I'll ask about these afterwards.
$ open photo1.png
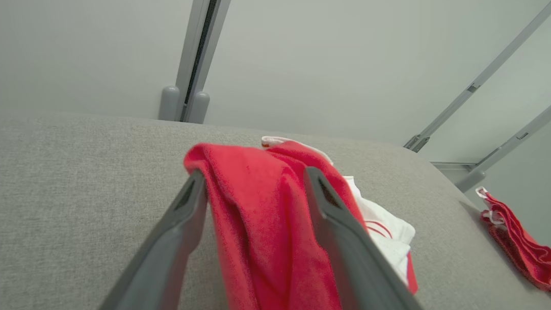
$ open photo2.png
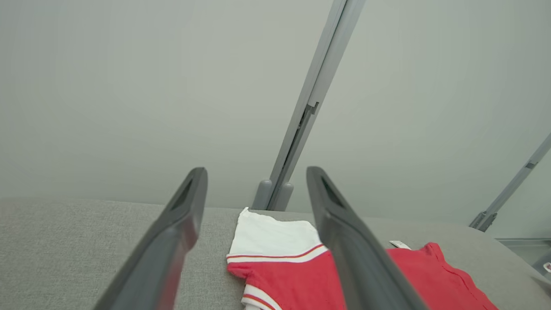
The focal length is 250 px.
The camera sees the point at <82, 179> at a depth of 60.4 centimeters.
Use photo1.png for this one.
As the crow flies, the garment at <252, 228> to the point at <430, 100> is 106.2 centimeters.
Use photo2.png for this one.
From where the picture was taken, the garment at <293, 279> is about 29.9 centimeters away.
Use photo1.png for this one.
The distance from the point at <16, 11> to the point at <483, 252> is 80.8 centimeters.
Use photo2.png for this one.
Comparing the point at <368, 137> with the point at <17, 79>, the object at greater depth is the point at <368, 137>.
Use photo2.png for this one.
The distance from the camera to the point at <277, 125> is 67.1 centimeters.
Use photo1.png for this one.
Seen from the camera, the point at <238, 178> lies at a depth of 11.4 centimeters.
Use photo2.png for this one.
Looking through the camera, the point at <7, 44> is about 42.9 centimeters away.
